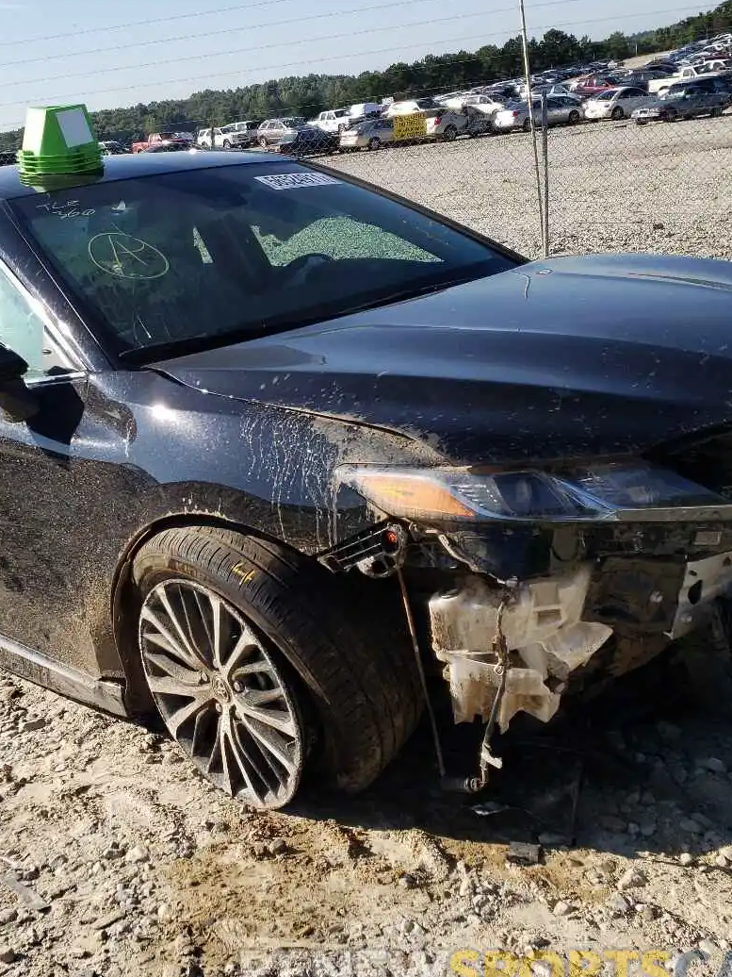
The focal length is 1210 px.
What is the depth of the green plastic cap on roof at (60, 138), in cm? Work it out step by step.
Edge pixels: (18, 154), (102, 154)
True span ≈ 28.8 cm
Span in the image = 102 - 18 = 84 px
Depth = focal length · true span / span in the image = 1210 · 28.8 / 84 = 414.9 cm
